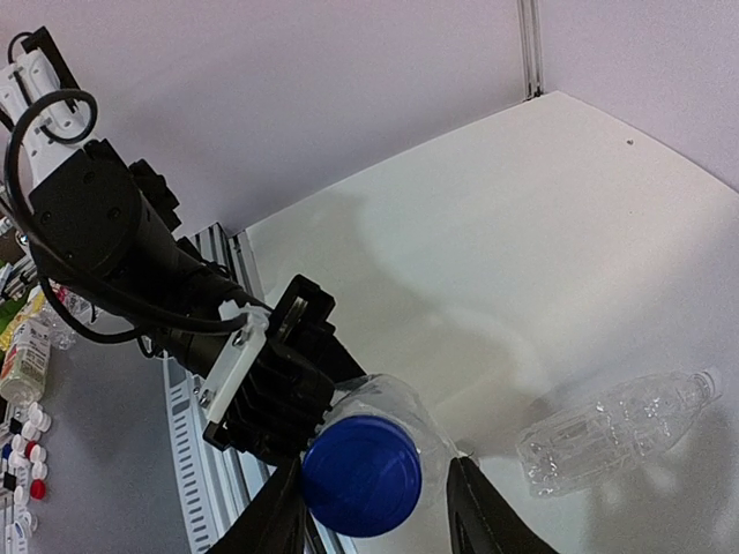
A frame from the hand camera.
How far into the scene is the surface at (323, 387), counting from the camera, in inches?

5 inches

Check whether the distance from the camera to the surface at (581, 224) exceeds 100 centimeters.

no

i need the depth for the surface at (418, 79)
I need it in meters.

0.67 meters

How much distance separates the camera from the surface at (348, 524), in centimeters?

8 centimeters

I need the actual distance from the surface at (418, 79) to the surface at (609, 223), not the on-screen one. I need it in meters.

0.43 meters

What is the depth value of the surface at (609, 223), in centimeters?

45 centimeters

